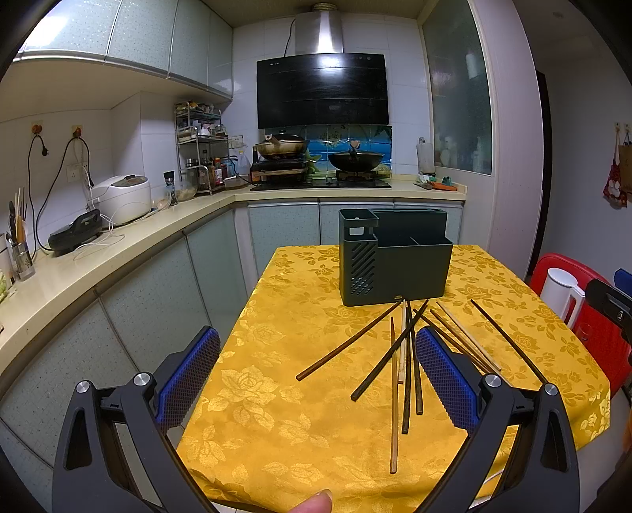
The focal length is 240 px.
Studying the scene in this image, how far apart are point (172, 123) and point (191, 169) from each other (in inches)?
12.70

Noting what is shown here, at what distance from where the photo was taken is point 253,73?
1.337m

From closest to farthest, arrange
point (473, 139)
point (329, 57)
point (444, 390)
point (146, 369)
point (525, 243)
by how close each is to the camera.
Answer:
point (444, 390) → point (146, 369) → point (525, 243) → point (473, 139) → point (329, 57)

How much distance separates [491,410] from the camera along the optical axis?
5.0 cm

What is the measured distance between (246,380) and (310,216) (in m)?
0.977

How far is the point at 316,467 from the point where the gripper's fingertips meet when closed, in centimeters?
17.7

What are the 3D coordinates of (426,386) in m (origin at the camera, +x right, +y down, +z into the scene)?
(0.142, 0.161, 0.261)

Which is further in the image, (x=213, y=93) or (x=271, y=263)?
(x=213, y=93)

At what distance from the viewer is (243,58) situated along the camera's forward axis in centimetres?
128.0

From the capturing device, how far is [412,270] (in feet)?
1.370

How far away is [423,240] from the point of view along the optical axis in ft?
1.445

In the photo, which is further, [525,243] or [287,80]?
[287,80]

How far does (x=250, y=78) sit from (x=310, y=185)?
41.08 inches

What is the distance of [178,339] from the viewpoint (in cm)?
72.7

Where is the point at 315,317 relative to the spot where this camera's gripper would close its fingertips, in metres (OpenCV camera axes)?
(0.000, 0.061, 0.290)

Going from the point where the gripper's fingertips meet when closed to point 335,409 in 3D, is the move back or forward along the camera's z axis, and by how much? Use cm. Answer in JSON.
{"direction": "forward", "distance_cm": 11.8}

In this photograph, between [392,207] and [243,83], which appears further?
[243,83]

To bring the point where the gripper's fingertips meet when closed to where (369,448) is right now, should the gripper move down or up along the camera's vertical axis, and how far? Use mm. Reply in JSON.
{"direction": "down", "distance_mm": 160}

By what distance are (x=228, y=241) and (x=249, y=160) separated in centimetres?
75.3

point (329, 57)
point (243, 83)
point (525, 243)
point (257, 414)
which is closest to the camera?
point (257, 414)

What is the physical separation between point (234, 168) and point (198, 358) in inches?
65.42

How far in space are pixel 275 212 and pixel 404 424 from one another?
1112 mm

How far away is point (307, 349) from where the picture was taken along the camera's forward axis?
34.6 cm

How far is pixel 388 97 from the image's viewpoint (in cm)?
134.6

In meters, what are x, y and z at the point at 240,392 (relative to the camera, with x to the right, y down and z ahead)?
(-0.096, 0.168, 0.271)

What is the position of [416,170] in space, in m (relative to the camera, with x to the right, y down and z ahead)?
(0.720, -0.652, 1.543)

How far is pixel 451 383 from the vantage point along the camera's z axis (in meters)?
0.075
